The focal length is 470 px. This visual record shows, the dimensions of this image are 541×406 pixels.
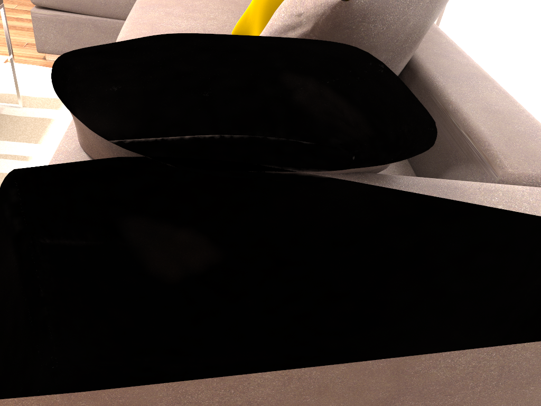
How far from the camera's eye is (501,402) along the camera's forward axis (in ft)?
3.28

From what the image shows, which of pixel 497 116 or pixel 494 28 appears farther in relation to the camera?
pixel 494 28

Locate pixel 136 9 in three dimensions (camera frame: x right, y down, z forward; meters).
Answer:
(-0.59, -0.86, 2.07)

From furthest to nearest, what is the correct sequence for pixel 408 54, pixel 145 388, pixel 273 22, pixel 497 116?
pixel 408 54 → pixel 497 116 → pixel 273 22 → pixel 145 388

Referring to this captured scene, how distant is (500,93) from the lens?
1.34 m

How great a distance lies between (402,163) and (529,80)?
0.70 m

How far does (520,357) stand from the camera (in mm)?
897

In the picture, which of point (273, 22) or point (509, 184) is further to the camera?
point (273, 22)

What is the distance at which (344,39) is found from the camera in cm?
104

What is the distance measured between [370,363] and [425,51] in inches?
42.9

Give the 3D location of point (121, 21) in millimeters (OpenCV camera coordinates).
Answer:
(-846, -1033, 2666)

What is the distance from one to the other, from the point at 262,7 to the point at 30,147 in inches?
47.9

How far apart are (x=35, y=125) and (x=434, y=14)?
1842mm

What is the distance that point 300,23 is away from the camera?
1049mm

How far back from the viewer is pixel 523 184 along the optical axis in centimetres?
99

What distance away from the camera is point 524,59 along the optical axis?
1.70 metres

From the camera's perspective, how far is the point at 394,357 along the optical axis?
1342mm

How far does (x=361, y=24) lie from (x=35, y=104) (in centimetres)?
195

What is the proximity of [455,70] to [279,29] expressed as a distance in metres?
0.65

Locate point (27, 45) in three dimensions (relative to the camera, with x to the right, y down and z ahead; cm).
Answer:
(-152, -98, 292)

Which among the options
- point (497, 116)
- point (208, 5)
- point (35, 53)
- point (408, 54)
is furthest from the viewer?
point (35, 53)

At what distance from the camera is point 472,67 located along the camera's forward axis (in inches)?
58.2
